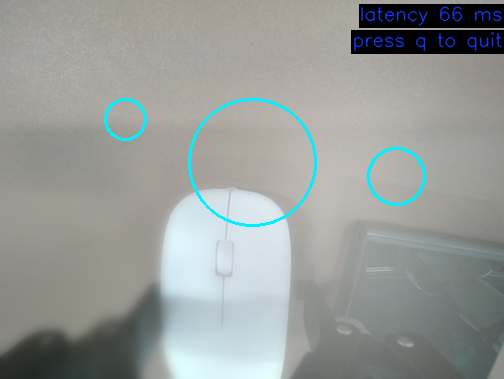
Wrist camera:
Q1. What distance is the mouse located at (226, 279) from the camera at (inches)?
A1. Approximately 5.0in.

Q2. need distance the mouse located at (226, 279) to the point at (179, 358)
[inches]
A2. That's roughly 1.8in.

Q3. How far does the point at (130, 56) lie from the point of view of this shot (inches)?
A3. Around 5.1in.

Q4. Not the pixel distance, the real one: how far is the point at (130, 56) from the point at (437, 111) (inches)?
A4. approx 5.2in

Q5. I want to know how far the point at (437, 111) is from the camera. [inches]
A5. About 5.0in.

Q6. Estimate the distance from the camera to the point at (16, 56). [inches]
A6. It's roughly 5.3in from the lens.

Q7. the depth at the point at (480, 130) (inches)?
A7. The depth is 5.0in.

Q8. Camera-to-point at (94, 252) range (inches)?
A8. Close to 6.1in.

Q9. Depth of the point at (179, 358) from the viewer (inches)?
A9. About 5.4in.

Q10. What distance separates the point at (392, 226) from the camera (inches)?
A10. It's roughly 5.4in from the lens.

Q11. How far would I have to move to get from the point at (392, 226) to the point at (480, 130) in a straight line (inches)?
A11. They're about 2.1in apart.

